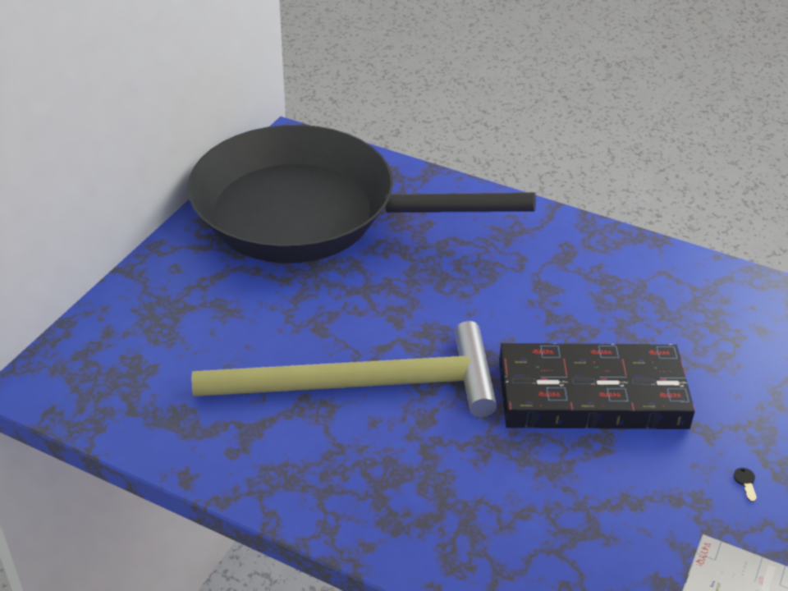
**Less than 0.8 metres between the lens and the box located at [594, 386]?
A. No
B. Yes**
A. No

**the key located at [745, 481] further than 0.5 metres from cam
A. Yes
B. No**
A. Yes

**Figure out whether pixel [294, 111] or the pan located at [310, 193] is nearer the camera.
A. pixel [294, 111]
B. the pan located at [310, 193]**
B. the pan located at [310, 193]

**Is it the case that the hammer located at [366, 374] is closer to the camera than pixel [289, 198]?
A. No
B. Yes**
B. Yes

